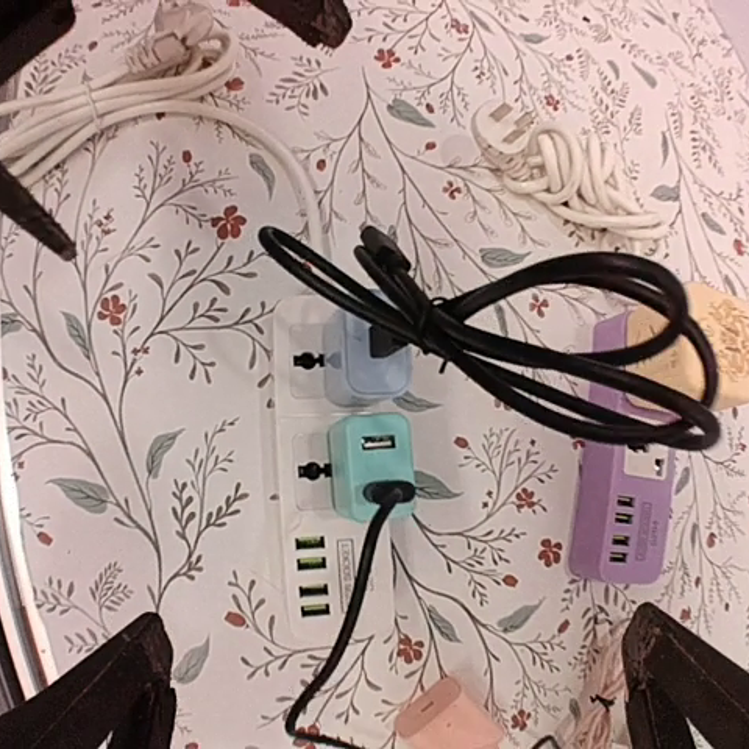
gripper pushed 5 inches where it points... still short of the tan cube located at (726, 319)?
yes
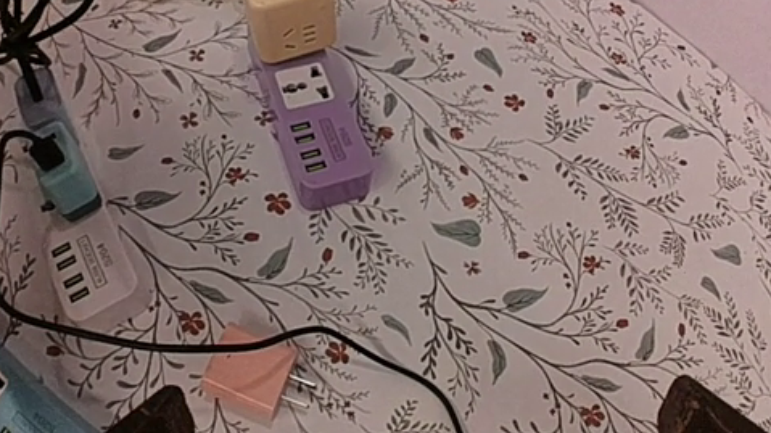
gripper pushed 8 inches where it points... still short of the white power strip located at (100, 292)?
no
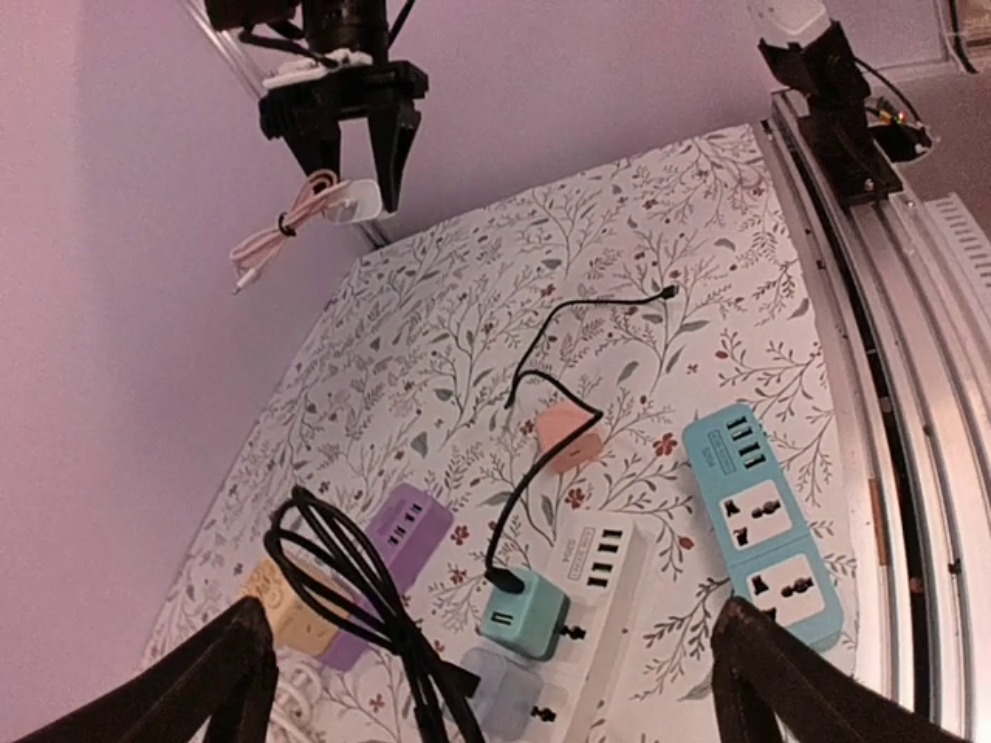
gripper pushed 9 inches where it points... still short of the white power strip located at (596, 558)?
no
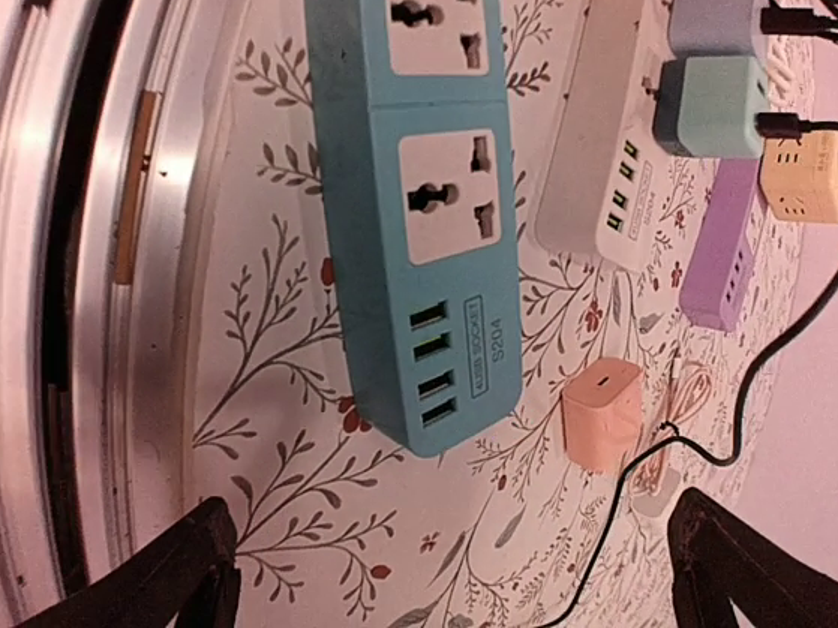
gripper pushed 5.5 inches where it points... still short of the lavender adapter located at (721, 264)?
yes
